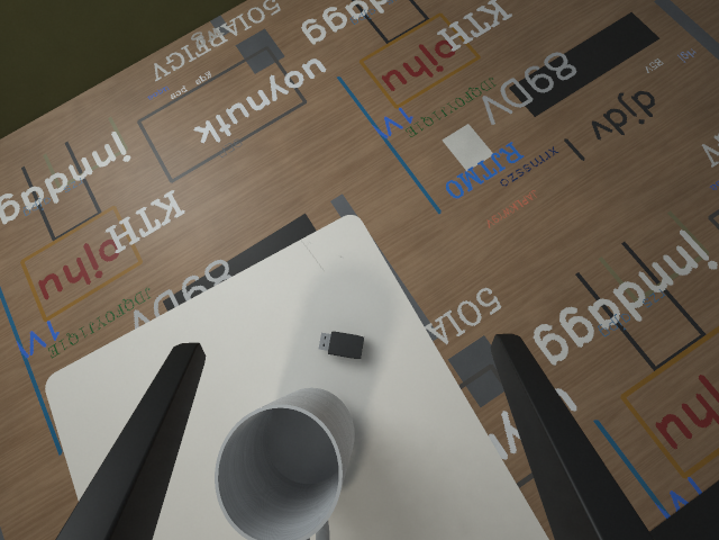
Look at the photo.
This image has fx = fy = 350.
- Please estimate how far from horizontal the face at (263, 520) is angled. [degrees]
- around 90°
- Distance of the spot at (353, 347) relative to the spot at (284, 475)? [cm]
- around 11.3 centimetres
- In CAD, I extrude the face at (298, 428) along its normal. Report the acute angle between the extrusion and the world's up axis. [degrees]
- around 0°
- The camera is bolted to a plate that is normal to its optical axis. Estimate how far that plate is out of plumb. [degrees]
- around 77°
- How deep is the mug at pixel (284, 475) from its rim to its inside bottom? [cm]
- around 8.5 centimetres
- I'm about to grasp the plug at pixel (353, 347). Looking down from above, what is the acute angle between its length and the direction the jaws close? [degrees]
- around 11°
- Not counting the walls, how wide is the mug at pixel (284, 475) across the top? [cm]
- around 7.0 centimetres
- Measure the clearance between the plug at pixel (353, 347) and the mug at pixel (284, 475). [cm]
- around 2.9 centimetres
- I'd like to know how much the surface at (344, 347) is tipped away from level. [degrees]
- around 0°
